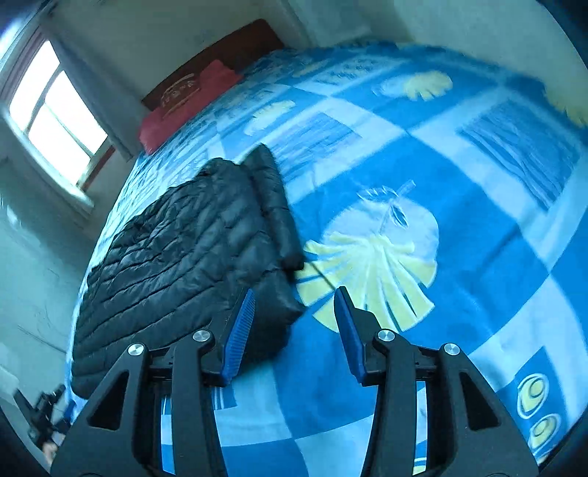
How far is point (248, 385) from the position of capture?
0.147 metres

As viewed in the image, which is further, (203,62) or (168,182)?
(203,62)

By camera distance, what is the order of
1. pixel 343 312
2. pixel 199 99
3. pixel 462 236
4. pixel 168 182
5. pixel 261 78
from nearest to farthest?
pixel 343 312
pixel 462 236
pixel 168 182
pixel 261 78
pixel 199 99

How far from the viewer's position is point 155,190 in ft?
1.870

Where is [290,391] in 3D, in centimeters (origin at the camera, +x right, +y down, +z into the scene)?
(-0.3, 10.7, 13.2)

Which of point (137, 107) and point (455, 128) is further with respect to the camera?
point (137, 107)

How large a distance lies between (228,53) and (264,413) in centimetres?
183.7

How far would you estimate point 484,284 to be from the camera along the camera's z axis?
0.360ft

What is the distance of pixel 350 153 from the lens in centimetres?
24.5

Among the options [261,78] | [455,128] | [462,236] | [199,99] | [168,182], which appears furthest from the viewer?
[199,99]

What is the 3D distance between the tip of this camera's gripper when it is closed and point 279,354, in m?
0.057

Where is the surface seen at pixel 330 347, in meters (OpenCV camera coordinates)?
(0.024, 0.075, 0.141)

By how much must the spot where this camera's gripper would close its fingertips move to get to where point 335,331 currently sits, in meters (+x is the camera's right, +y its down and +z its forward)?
(0.027, 0.029, 0.017)

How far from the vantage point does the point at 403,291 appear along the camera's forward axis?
0.140 m

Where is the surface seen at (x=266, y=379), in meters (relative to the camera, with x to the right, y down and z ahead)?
(-0.021, 0.106, 0.145)

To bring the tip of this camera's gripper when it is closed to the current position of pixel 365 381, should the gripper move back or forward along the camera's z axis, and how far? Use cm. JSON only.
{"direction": "back", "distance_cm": 7.3}

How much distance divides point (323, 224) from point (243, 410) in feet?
0.580

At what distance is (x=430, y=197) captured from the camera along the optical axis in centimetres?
16.7

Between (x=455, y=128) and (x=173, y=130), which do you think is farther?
(x=173, y=130)

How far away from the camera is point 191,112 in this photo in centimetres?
108.5

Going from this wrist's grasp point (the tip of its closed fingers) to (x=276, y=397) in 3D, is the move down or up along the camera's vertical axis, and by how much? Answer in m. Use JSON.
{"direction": "down", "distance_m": 0.078}

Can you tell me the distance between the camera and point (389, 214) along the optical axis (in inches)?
7.05

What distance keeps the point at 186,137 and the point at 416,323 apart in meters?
0.974

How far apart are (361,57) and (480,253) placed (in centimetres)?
59.6

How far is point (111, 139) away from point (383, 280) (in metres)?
2.045

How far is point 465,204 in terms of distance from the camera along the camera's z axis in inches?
5.73

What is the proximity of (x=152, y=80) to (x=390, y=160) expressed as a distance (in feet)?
6.129
